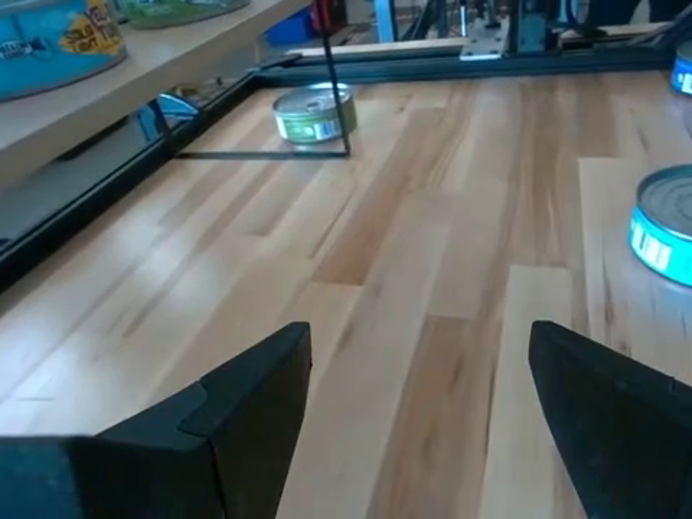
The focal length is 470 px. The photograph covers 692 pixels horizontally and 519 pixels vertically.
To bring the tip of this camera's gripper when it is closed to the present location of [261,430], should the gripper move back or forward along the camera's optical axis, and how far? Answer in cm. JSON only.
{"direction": "back", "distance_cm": 3.3}

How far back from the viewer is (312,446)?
0.711 ft

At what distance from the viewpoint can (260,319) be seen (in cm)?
29.2

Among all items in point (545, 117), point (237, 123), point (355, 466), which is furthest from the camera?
point (237, 123)

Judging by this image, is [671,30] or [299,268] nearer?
[299,268]

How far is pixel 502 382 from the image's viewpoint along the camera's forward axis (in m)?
0.221

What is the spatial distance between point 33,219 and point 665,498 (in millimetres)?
485

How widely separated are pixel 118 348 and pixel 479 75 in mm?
479

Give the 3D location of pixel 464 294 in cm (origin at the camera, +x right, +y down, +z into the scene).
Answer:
(7.1, 2.1, 27.3)

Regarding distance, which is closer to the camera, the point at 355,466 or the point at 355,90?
the point at 355,466

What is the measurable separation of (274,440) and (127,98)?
0.606 feet

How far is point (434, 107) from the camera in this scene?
1.662 ft

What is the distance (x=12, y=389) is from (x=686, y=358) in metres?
0.367

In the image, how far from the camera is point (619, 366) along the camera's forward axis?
77 mm

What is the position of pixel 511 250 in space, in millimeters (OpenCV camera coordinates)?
(108, -6, 297)

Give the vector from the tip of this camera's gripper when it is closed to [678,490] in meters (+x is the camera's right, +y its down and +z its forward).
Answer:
(0.025, 0.011, -0.050)

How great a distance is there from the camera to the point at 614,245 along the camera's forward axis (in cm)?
28.0

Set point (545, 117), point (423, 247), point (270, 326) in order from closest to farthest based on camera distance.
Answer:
point (270, 326), point (423, 247), point (545, 117)

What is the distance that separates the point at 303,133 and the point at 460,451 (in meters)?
0.362

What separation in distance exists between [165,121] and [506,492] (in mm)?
496

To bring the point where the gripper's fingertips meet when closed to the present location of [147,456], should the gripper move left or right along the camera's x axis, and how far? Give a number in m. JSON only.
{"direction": "left", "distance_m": 0.038}

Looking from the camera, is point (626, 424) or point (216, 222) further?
point (216, 222)

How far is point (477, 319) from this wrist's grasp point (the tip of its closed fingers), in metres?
0.158

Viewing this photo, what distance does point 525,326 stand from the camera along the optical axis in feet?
0.805

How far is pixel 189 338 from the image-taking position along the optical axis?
292mm

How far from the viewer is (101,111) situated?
201 millimetres

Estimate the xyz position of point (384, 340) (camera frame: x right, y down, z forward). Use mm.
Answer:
(22, 45, 259)
